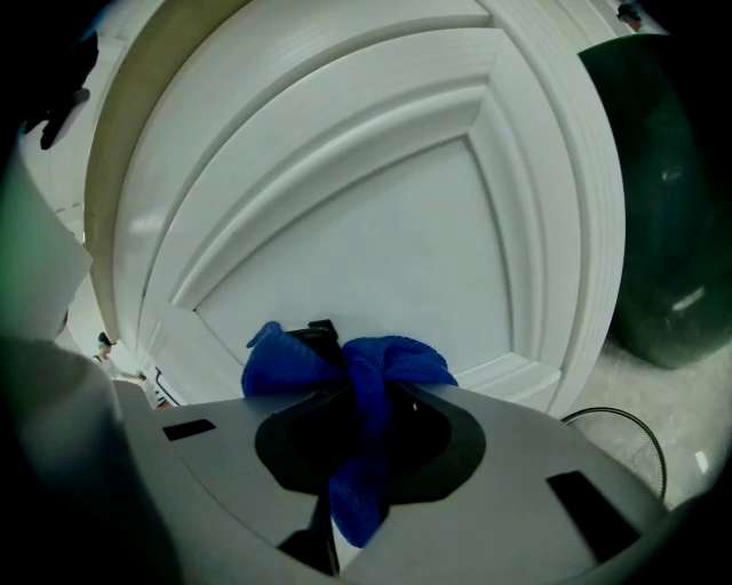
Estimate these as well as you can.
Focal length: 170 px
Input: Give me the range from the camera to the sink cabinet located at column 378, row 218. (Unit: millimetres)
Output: approximately 65 millimetres
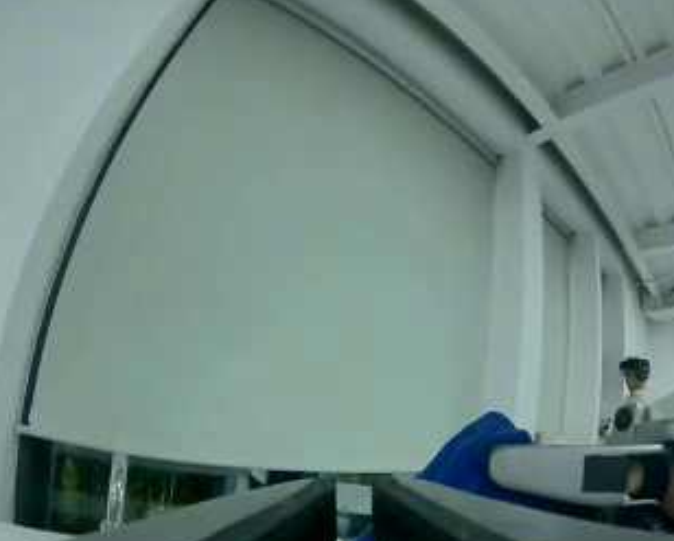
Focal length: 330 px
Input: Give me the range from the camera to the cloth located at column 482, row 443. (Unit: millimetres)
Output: approximately 165 millimetres
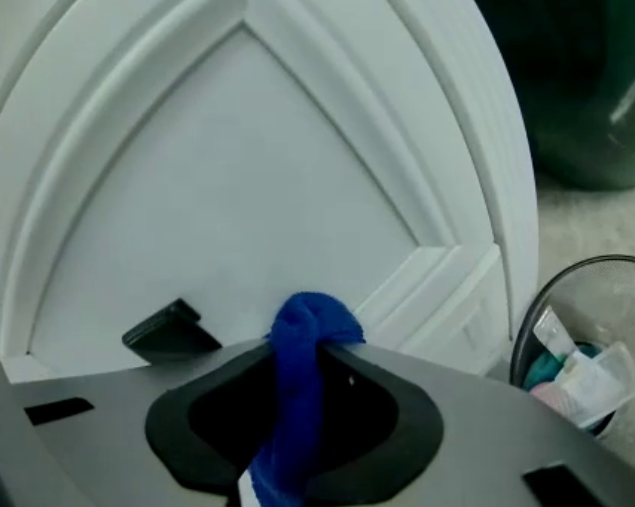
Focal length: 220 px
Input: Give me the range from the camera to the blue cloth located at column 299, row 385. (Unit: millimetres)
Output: approximately 96 millimetres
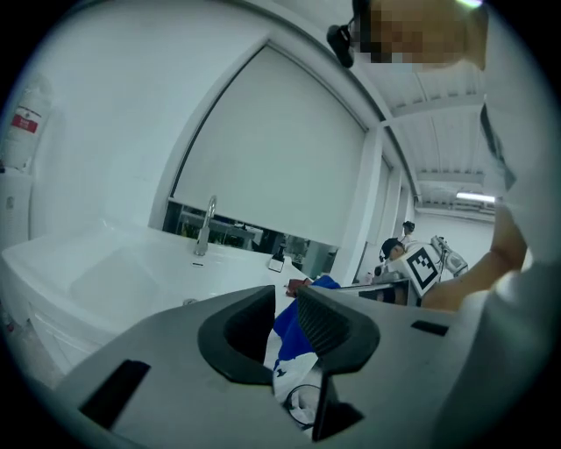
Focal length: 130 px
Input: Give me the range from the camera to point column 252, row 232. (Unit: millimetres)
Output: approximately 1236 millimetres
